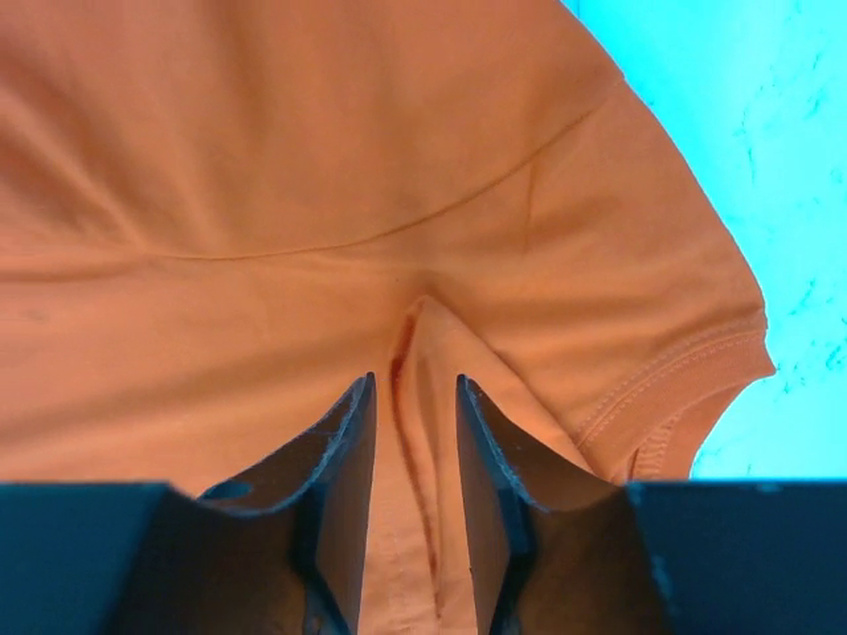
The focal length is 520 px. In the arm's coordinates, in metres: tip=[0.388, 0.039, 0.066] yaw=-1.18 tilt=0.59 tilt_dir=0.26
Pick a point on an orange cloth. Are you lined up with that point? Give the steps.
Orange cloth: at (269, 201)
Going straight down, the gripper lands at: (404, 337)
Error right in the picture ≈ -0.045 m
Error up in the picture ≈ 0.051 m
Picture right, in the arm's axes = (cos(yaw), sin(yaw)) = (cos(-1.18), sin(-1.18)) = (0.381, -0.925)
Picture up, in the arm's axes = (-sin(yaw), cos(yaw)) = (0.925, 0.381)
Move = error right * picture right + error up * picture up = -0.045 * (0.381, -0.925) + 0.051 * (0.925, 0.381) = (0.030, 0.061) m
Goal = tip + move = (0.388, 0.039) + (0.030, 0.061) = (0.418, 0.100) m
Distance to move = sqrt(0.030^2 + 0.061^2) = 0.068 m
Lined up (within 0.02 m)? 0.068 >= 0.02, so no
